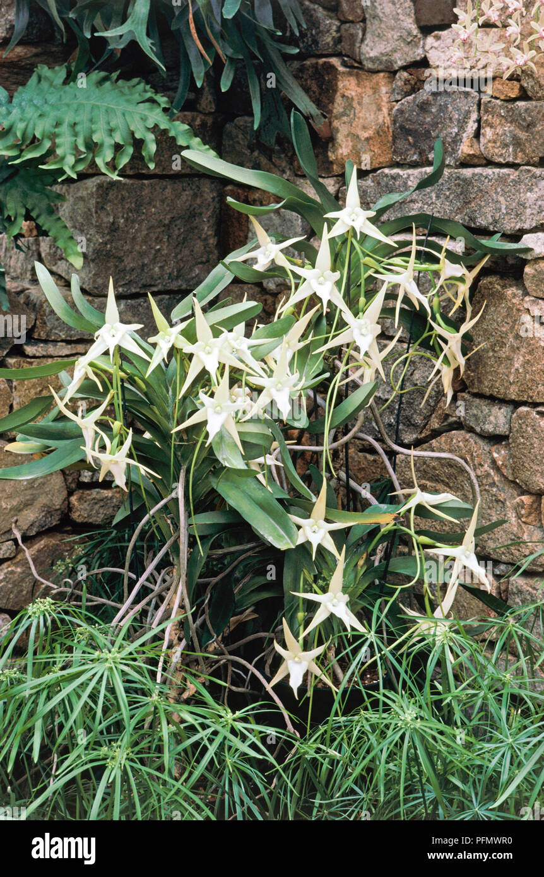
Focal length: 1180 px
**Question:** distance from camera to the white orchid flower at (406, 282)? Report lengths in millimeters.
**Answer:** About 1602 mm

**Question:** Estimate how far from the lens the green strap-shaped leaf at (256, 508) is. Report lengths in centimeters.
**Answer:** About 156.4 cm

